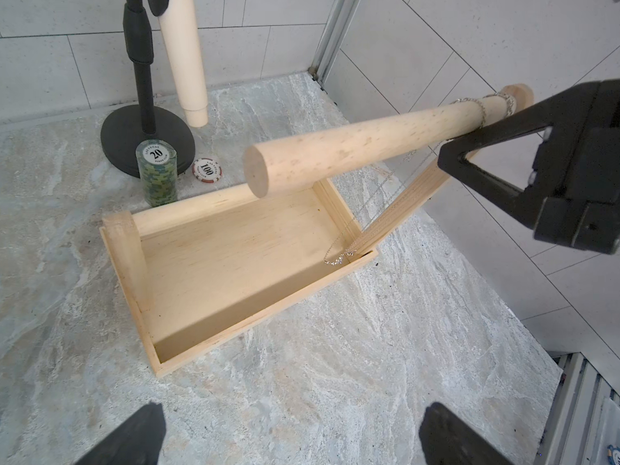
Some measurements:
The side of the image the long dowel at (358,142) must move toward to reach the pale wooden tray at (229,276) is the left.
Moving the long dowel at (358,142) over to the cream microphone at (184,62) requires a horizontal shift in the frame to the left.
The vertical direction in the image that takes the gripper toward the cream microphone at (184,62) is up.
With respect to the red-white chip at (206,169), the long dowel at (358,142) is positioned to the right in the frame.
best vertical move in the frame to get away from the red-white chip at (206,169): down
Gripper direction (vertical, image) to get away from the long dowel at (358,142): down.
the depth move for the long dowel at (358,142) to reach the pale wooden tray at (229,276), relative to the camera, is farther
Pushing the cream microphone at (184,62) to the red-white chip at (206,169) moves it, in depth from the camera, farther
